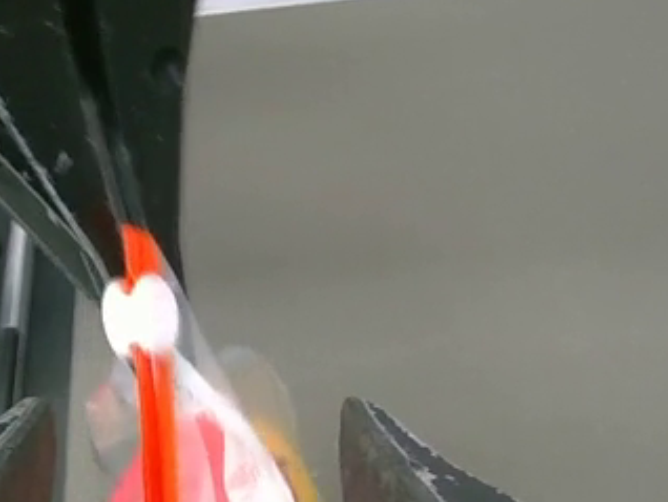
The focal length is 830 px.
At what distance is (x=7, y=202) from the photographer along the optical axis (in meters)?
0.215

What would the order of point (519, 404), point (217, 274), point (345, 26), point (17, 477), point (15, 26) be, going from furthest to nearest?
point (345, 26)
point (217, 274)
point (519, 404)
point (15, 26)
point (17, 477)

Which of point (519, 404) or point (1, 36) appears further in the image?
point (519, 404)

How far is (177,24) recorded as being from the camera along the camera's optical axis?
164 millimetres

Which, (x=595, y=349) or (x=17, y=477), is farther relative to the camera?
(x=595, y=349)

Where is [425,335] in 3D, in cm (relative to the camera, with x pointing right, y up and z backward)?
(5.4, -5.2, -51.3)

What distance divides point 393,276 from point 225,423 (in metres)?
0.354

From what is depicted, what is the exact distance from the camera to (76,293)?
1.737ft

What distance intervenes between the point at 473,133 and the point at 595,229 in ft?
0.362

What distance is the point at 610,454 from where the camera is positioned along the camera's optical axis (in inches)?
18.51

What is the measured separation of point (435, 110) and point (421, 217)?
0.100 meters

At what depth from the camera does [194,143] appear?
1.984ft

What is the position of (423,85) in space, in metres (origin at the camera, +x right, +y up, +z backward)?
(0.064, 0.123, -0.638)

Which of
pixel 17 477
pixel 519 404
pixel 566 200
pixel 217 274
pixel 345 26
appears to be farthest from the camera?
pixel 345 26

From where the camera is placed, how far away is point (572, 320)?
520 mm

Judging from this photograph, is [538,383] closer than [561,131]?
Yes

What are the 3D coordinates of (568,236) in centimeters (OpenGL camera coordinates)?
(14.9, 0.8, -55.8)

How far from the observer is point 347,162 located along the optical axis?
0.594 metres

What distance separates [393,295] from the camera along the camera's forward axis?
52.9 cm

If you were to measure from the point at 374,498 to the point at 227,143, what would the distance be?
505 millimetres

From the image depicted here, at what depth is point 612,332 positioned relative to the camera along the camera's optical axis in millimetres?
516

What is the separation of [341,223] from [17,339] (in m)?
0.227

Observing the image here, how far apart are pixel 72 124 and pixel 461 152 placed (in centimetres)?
46.0
